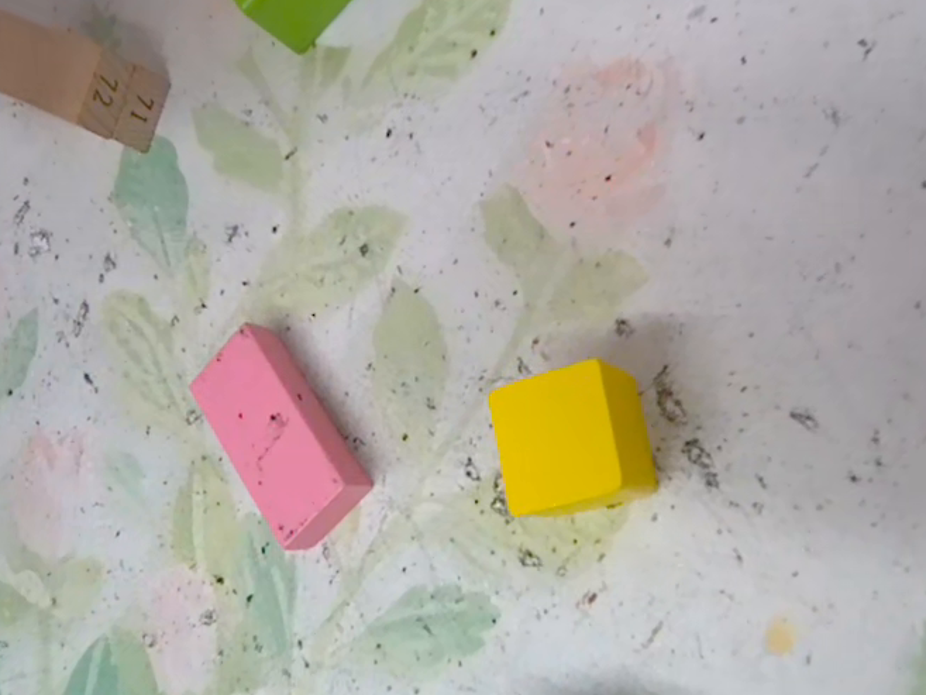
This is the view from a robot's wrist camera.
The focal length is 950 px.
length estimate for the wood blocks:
63 mm
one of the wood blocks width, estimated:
33 mm
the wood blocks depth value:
276 mm
